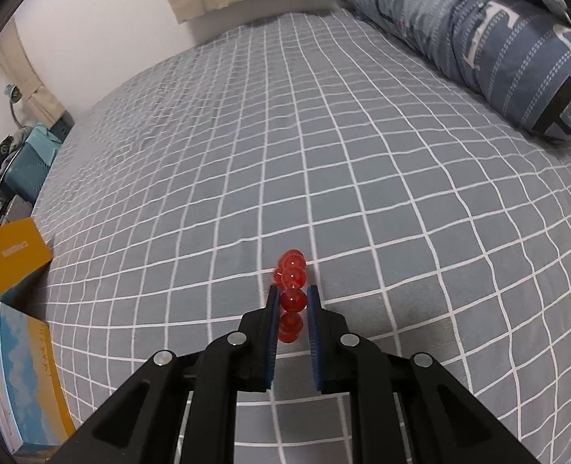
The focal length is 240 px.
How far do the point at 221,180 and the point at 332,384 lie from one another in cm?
27.6

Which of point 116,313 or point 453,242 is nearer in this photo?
point 453,242

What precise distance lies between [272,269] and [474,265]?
17.6 centimetres

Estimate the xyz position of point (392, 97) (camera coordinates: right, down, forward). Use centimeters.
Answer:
(16.8, -21.6, 31.2)

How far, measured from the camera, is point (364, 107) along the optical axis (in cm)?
31.0

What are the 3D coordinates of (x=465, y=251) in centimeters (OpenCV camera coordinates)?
(15.2, 1.6, 16.0)

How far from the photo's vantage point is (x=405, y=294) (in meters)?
0.16

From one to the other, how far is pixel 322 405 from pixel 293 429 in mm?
31

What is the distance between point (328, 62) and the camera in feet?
1.43

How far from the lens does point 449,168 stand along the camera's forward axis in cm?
20.6

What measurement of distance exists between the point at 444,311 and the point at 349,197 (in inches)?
5.37

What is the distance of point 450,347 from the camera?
5.19 inches

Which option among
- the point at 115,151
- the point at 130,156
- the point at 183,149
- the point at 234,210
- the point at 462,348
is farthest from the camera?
the point at 115,151

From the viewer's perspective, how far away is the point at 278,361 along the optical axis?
0.538ft

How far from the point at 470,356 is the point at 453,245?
95 mm

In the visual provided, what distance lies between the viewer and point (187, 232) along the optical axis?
25.8 centimetres

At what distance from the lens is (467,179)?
0.623 feet

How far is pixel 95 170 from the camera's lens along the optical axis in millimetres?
487

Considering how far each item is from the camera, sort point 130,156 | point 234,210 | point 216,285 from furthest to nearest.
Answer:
point 130,156 → point 234,210 → point 216,285

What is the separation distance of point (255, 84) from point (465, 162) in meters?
0.44

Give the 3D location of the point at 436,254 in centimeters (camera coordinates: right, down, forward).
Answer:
(12.5, 1.8, 16.9)

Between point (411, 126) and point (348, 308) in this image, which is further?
point (411, 126)
